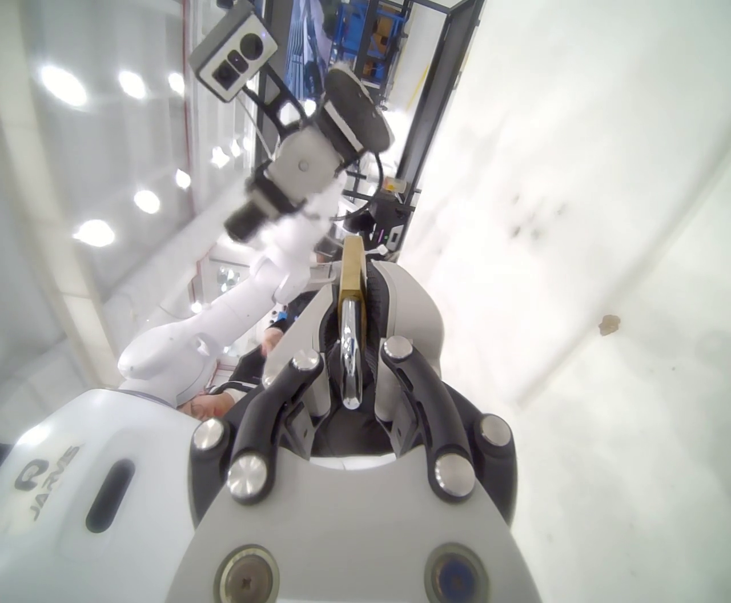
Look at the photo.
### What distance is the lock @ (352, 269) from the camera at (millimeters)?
106 millimeters.

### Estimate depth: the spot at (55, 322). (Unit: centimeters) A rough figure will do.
337 centimeters.

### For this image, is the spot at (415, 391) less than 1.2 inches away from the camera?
Nope.

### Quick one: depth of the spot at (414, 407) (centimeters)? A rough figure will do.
7 centimeters.

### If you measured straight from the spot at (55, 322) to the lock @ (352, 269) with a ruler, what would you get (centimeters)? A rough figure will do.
512 centimeters.

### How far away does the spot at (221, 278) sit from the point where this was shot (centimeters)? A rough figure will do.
543 centimeters.

